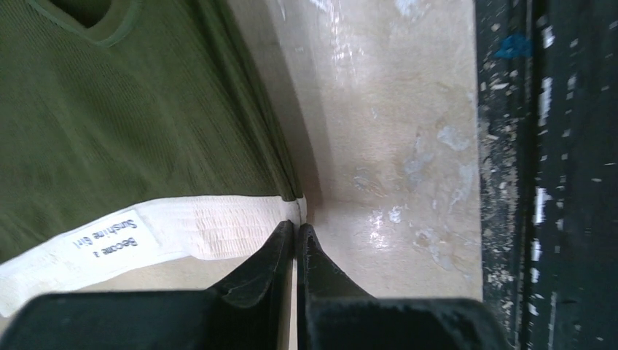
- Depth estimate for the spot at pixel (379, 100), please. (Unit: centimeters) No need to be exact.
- around 14 centimeters
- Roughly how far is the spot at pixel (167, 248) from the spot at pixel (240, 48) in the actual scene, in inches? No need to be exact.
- around 5 inches
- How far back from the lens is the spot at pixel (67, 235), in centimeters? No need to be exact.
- around 21 centimeters
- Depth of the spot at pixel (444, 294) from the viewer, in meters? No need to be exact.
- around 0.17 meters
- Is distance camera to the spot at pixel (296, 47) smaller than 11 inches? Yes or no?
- yes
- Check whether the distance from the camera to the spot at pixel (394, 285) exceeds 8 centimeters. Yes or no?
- yes
